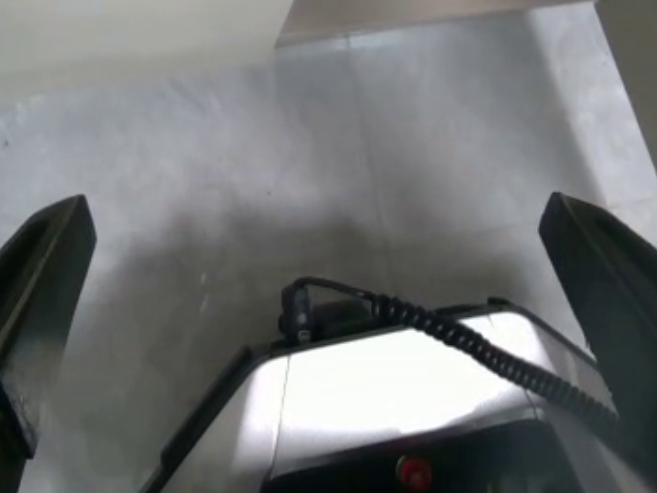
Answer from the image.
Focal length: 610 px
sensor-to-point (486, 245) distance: 31 inches
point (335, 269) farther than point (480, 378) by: 8 inches
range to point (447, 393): 21 inches
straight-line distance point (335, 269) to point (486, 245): 8 inches
